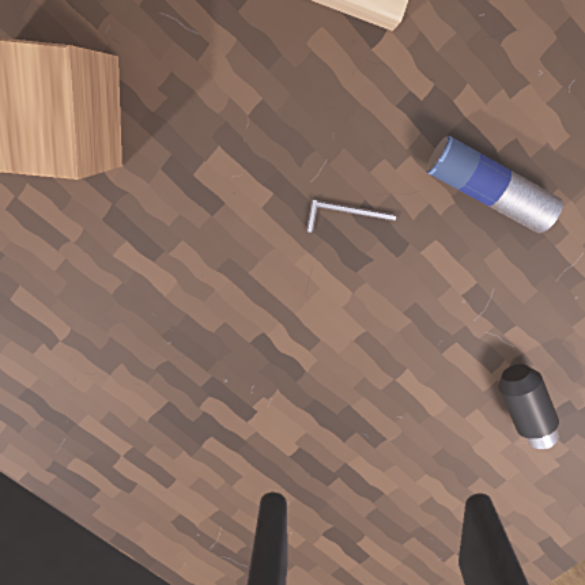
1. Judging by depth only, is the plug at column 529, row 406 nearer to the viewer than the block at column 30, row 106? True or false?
false
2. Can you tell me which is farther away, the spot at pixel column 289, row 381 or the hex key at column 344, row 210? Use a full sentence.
Checking the spot at pixel column 289, row 381 against the hex key at column 344, row 210, the farther from the camera turns out to be the spot at pixel column 289, row 381.
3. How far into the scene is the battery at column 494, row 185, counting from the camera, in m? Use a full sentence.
The estimated depth of the battery at column 494, row 185 from the camera is 0.253m.
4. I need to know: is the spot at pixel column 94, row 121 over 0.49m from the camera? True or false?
false
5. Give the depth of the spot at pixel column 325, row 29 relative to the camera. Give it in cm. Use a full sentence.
Along the camera's viewing axis, the spot at pixel column 325, row 29 is 25.3cm out.
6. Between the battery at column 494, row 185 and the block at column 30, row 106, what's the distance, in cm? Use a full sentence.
The direct distance between the battery at column 494, row 185 and the block at column 30, row 106 works out to 21.5cm.
